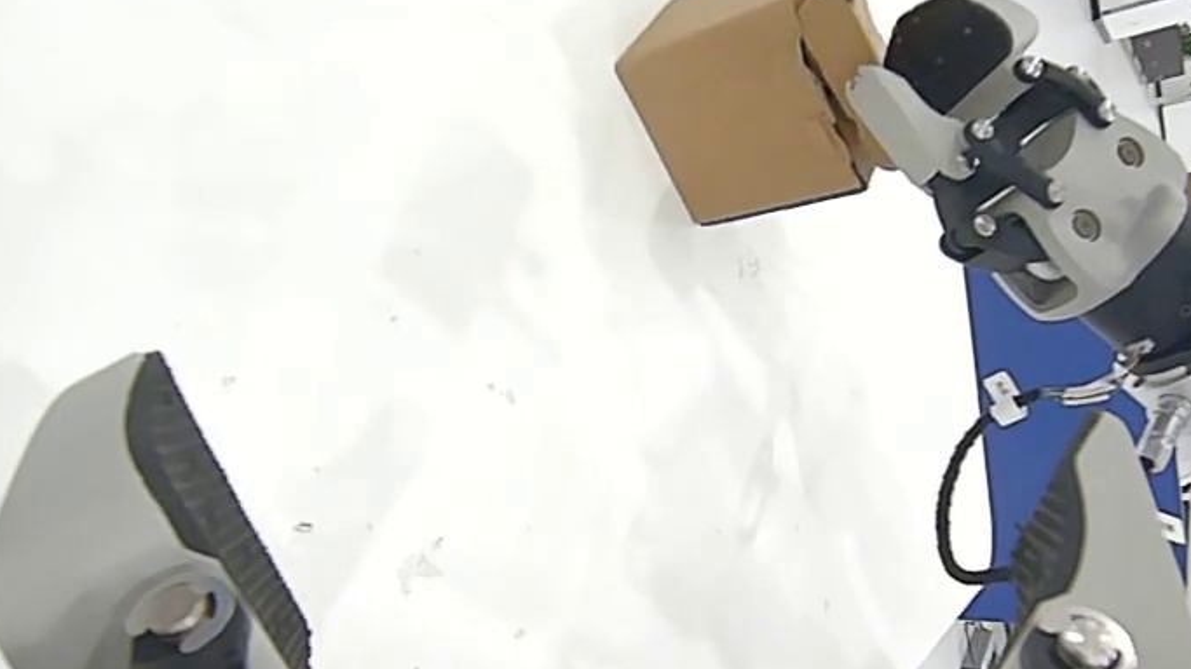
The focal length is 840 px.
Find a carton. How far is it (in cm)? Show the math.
Position in the image: (733, 105)
Opposite edges: (652, 142), (879, 47)
Size in pixels = √((879 - 652)² + (142 - 47)²) = 246 px
Physical size ≈ 9.8 cm
Distance from the camera = focal length · physical size / size in pixels = 840 · 9.8 / 246 = 33.5 cm
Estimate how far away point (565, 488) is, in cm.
29.6
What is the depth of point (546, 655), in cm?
28.2
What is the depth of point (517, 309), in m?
0.282
